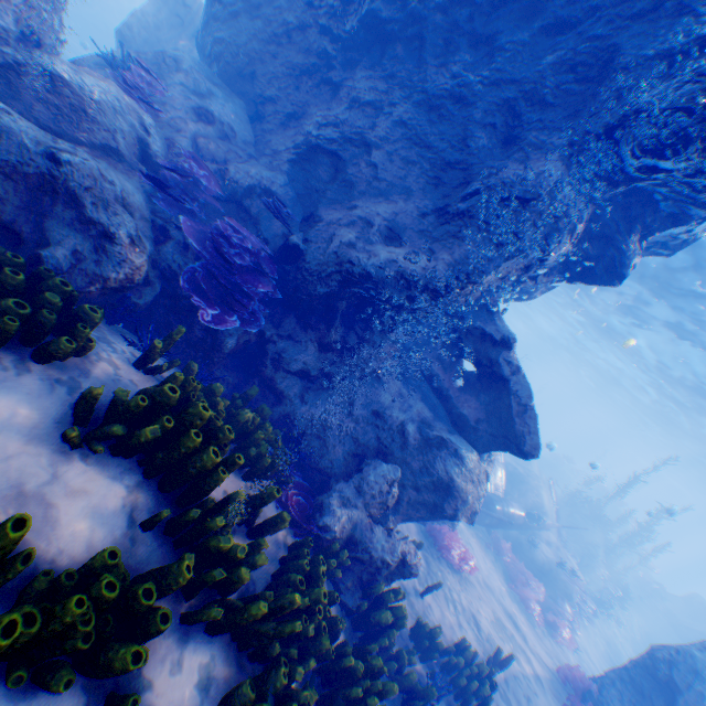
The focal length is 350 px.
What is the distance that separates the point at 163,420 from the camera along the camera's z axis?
324cm

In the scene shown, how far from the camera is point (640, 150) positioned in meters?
5.05

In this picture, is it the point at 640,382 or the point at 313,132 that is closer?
the point at 313,132

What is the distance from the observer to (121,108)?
6.04 metres

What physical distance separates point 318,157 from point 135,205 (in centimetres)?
382

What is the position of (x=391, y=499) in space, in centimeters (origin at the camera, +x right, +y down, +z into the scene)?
(65, 250, 604)

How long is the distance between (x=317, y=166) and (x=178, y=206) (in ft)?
9.64

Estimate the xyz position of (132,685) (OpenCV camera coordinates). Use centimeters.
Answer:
(-154, 233, 247)

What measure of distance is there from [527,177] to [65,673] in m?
7.67

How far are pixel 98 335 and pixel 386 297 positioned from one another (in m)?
4.22

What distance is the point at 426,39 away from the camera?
273 inches

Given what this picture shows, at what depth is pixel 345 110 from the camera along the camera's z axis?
756 cm

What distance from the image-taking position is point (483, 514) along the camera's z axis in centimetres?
1491

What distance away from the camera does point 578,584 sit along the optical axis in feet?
51.5

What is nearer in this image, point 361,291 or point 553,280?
point 361,291

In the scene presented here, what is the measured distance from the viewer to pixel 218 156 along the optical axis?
27.3 ft

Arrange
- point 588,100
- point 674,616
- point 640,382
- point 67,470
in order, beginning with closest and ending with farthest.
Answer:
point 67,470 → point 588,100 → point 674,616 → point 640,382

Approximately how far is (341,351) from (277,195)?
3.73 m

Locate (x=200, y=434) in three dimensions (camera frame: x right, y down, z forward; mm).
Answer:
(-1455, 772, 3361)

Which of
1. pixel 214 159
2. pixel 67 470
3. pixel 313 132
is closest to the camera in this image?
pixel 67 470

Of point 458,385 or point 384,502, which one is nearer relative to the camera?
point 384,502

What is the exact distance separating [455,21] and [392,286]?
541 cm

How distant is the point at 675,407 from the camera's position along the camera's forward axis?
28953 millimetres
